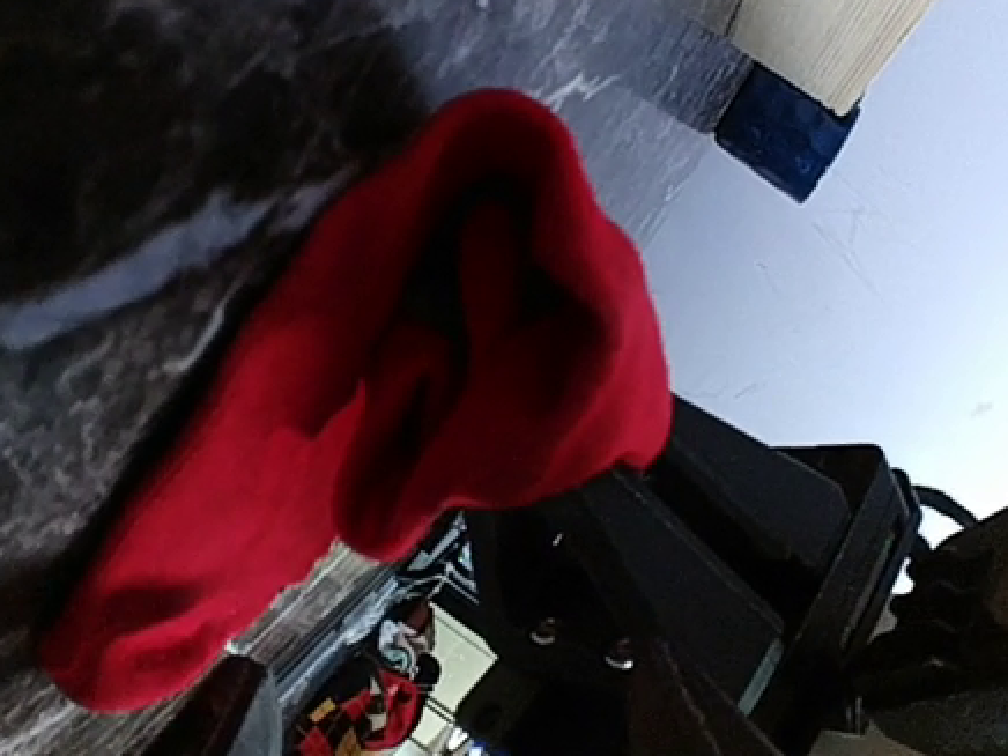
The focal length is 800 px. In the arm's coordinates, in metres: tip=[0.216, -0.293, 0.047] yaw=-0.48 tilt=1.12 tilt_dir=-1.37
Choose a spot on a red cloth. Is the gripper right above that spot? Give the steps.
Red cloth: pixel (357, 417)
Where the gripper would land: (272, 545)
Offset right in the picture ≈ 0.020 m
Offset up in the picture ≈ 0.010 m
Picture right, in the arm's axes = (cos(yaw), sin(yaw)) = (cos(-0.48), sin(-0.48)) = (0.887, -0.462)
Picture up, in the arm's axes = (-sin(yaw), cos(yaw)) = (0.462, 0.887)
Move = offset right * picture right + offset up * picture up = 0.020 * (0.887, -0.462) + 0.010 * (0.462, 0.887) = (0.022, 0.000) m
Target = tip + move = (0.216, -0.293) + (0.022, 0.000) = (0.238, -0.293) m
Length of the move = sqrt(0.022^2 + 0.000^2) = 0.022 m
Lined up (within 0.02 m)? 0.022 >= 0.02, so no
